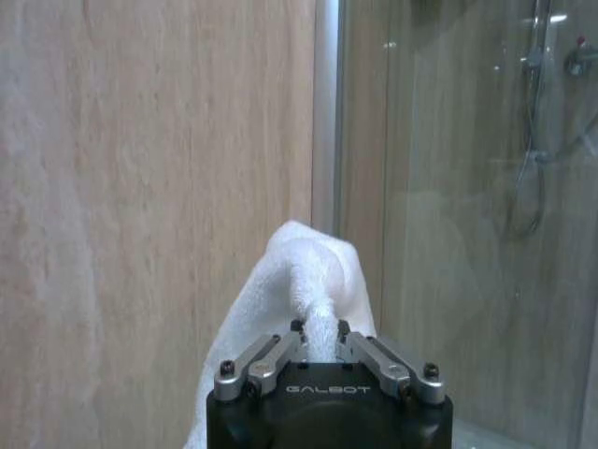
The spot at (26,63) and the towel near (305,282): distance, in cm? Around 20.6 cm, point to point.
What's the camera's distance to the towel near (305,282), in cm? The depth is 18.9 cm.
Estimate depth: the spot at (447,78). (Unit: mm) 436 mm from the camera.
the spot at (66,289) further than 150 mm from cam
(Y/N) Y
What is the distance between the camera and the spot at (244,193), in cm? Approximately 37.7 cm.
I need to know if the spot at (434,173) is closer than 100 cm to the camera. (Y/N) Y
